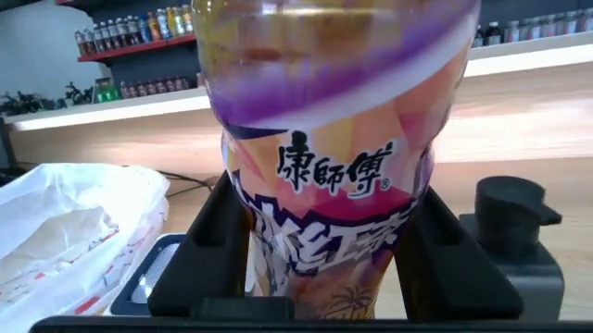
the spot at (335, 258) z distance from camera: 0.08 metres
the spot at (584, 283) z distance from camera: 0.26 metres
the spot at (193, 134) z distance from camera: 0.61 metres
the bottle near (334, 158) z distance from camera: 0.07 metres
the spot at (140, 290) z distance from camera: 0.24 metres
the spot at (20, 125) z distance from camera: 0.60 metres
